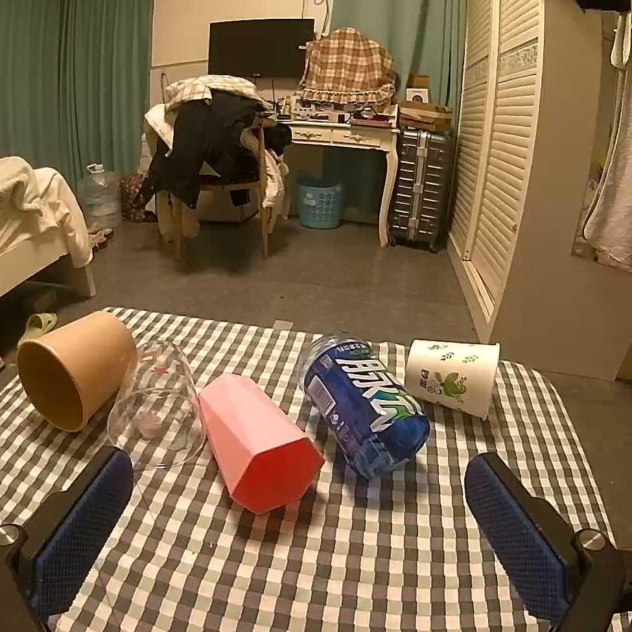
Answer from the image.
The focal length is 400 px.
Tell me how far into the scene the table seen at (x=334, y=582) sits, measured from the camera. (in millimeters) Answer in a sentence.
The table seen at (x=334, y=582) appears at a camera distance of 214 mm.
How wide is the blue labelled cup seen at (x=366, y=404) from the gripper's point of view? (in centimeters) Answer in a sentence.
The width across the blue labelled cup seen at (x=366, y=404) works out to 6.2 cm.
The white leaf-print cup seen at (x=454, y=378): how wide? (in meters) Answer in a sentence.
The width across the white leaf-print cup seen at (x=454, y=378) works out to 0.058 m.
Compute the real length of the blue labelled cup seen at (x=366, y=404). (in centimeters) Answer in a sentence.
Based on the photo, the length of the blue labelled cup seen at (x=366, y=404) is estimated at 12.0 cm.
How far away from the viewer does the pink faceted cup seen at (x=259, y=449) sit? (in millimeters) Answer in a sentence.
From the lens, the pink faceted cup seen at (x=259, y=449) is about 231 mm away.
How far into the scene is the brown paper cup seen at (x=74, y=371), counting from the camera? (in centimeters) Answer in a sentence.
The distance from the camera to the brown paper cup seen at (x=74, y=371) is 27.0 cm.
